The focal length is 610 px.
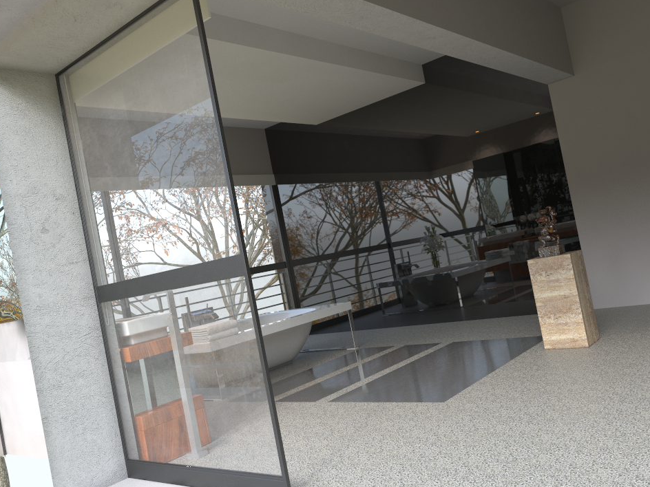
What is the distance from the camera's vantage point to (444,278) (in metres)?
7.13

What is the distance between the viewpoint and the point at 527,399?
3436 mm

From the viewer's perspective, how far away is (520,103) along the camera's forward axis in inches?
250

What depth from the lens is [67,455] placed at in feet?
10.5

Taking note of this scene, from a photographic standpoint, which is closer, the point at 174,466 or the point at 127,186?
the point at 174,466

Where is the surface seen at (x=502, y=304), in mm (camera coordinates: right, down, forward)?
(1962, 671, 6703)

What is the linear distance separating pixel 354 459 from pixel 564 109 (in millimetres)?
4510

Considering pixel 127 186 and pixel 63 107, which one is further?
pixel 127 186

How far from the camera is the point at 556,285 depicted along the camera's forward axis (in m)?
4.53

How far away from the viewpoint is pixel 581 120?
599 centimetres

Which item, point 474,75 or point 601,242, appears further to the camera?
point 474,75

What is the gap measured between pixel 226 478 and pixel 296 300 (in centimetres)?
580

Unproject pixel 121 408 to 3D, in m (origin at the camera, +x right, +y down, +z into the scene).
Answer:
(-0.85, 0.69, 2.56)

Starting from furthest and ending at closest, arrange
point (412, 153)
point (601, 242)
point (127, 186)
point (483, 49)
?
point (412, 153) → point (601, 242) → point (483, 49) → point (127, 186)

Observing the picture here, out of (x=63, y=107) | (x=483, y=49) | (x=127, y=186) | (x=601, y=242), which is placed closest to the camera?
(x=63, y=107)

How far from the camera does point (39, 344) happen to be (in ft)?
10.4

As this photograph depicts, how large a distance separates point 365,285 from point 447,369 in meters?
3.29

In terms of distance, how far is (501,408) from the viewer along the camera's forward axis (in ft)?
11.0

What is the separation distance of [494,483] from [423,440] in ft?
2.30

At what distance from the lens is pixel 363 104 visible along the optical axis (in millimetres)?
7491

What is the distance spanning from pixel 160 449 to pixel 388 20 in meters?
2.68

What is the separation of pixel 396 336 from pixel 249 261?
16.0m

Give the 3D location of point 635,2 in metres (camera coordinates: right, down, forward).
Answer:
(2.86, -2.22, 5.59)
